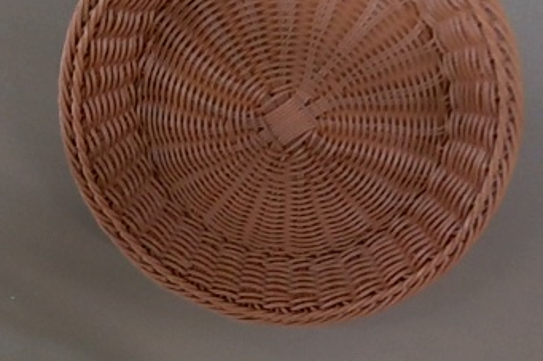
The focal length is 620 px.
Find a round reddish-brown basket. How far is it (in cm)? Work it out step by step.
Location: (292, 72)
Opposite edges: (61, 98), (519, 98)
Span in pixels = 519 - 61 = 458 px
True span ~ 28.7 cm
Distance = focal length * true span / span in pixels = 620 * 28.7 / 458 = 38.9 cm
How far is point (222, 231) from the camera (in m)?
0.47
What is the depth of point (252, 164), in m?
0.45
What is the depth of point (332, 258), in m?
0.47
